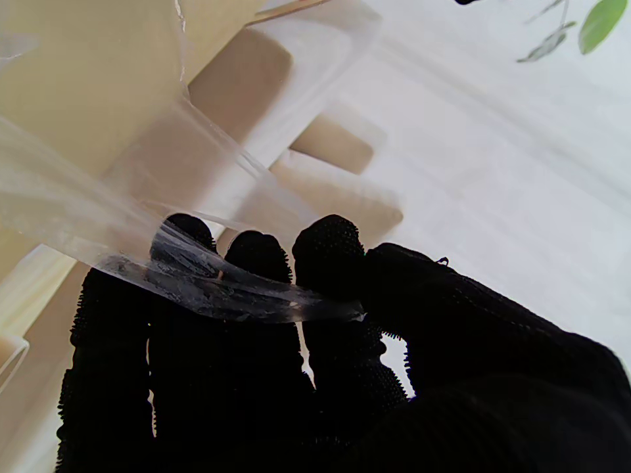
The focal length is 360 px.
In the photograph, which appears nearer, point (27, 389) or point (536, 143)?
point (27, 389)

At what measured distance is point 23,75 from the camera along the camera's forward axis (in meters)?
0.258

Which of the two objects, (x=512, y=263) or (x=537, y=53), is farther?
(x=537, y=53)

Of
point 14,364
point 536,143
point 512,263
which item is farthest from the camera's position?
point 536,143

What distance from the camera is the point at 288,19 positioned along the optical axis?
26.53 inches

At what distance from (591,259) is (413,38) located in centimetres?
51.4

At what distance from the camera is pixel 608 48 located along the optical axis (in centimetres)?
76.8

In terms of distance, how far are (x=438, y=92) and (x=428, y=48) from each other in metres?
0.106

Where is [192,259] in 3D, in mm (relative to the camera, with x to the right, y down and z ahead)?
(-36, 7, 104)

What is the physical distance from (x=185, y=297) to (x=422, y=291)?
62mm

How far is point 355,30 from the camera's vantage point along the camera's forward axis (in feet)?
2.272

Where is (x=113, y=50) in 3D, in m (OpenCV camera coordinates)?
(-0.188, -0.173, 0.328)

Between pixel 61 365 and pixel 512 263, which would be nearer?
pixel 61 365

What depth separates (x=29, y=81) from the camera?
0.264 m

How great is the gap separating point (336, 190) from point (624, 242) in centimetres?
50.3

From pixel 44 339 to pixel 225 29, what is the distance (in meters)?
0.483

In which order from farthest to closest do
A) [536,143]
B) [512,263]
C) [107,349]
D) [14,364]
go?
[536,143] → [512,263] → [14,364] → [107,349]

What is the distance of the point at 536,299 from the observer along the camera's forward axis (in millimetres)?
557

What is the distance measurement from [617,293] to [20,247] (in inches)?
33.71

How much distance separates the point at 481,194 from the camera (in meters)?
0.606

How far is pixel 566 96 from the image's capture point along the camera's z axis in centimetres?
71.9

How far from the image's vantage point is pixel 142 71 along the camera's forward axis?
380 millimetres

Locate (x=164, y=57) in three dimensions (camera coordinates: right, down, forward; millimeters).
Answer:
(-170, -202, 402)
